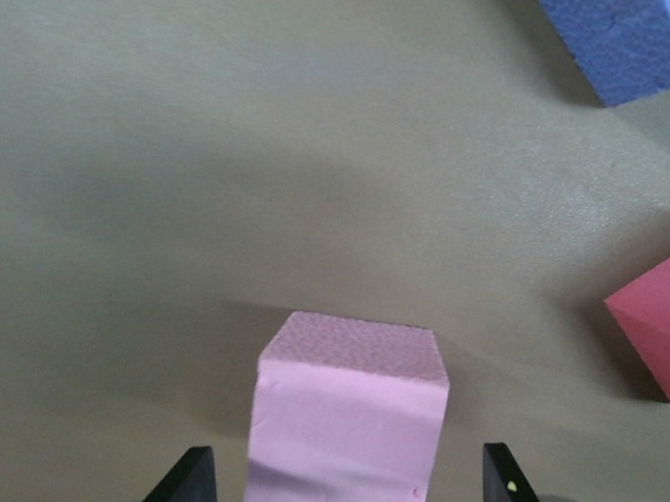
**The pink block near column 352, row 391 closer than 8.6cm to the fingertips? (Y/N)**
Y.

